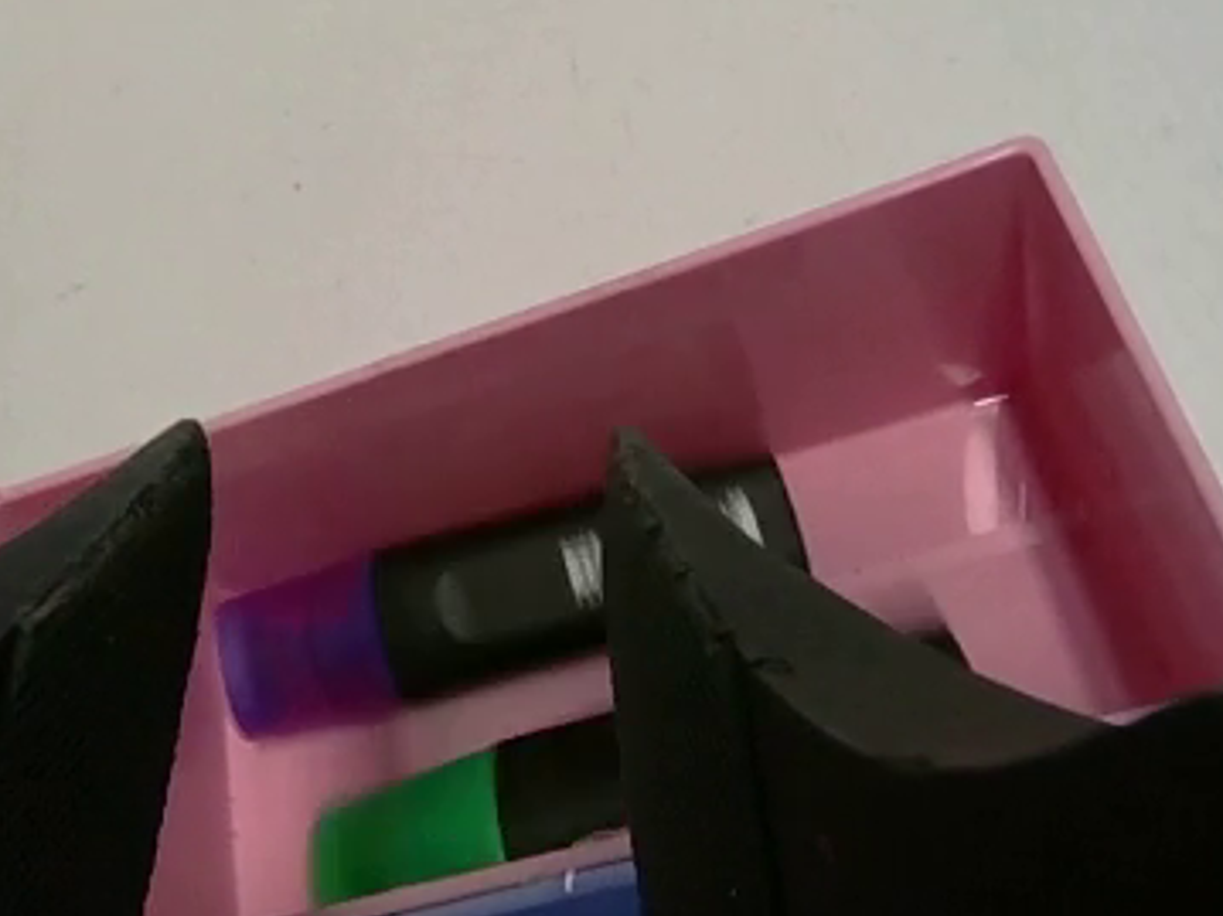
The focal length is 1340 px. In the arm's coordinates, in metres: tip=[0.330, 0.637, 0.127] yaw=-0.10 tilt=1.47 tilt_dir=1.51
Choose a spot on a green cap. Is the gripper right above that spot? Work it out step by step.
Green cap: at (430, 825)
Where the gripper would land: (620, 702)
Gap right in the image ~ -0.025 m
Gap up in the image ~ -0.024 m
Image right, in the arm's axes = (cos(yaw), sin(yaw)) = (cos(-0.10), sin(-0.10)) = (0.995, -0.100)
Image up, in the arm's axes = (-sin(yaw), cos(yaw)) = (0.100, 0.995)
Move = gap right * image right + gap up * image up = -0.025 * (0.995, -0.100) + (-0.024) * (0.100, 0.995) = (-0.027, -0.021) m
Target = tip + move = (0.330, 0.637) + (-0.027, -0.021) = (0.303, 0.616) m
Distance to move = sqrt((-0.027)**2 + (-0.021)**2) = 0.034 m
Lined up (within 0.02 m)? 0.034 >= 0.02, so no
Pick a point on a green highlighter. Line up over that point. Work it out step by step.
Green highlighter: at (543, 791)
Where the gripper would land: (620, 702)
Gap right in the image ~ -0.006 m
Gap up in the image ~ -0.020 m
Image right, in the arm's axes = (cos(yaw), sin(yaw)) = (cos(-0.10), sin(-0.10)) = (0.995, -0.100)
Image up, in the arm's axes = (-sin(yaw), cos(yaw)) = (0.100, 0.995)
Move = gap right * image right + gap up * image up = -0.006 * (0.995, -0.100) + (-0.020) * (0.100, 0.995) = (-0.008, -0.019) m
Target = tip + move = (0.330, 0.637) + (-0.008, -0.019) = (0.322, 0.618) m
Distance to move = sqrt((-0.008)**2 + (-0.019)**2) = 0.021 m
Lined up to begin with (within 0.02 m)? 0.021 >= 0.02, so no
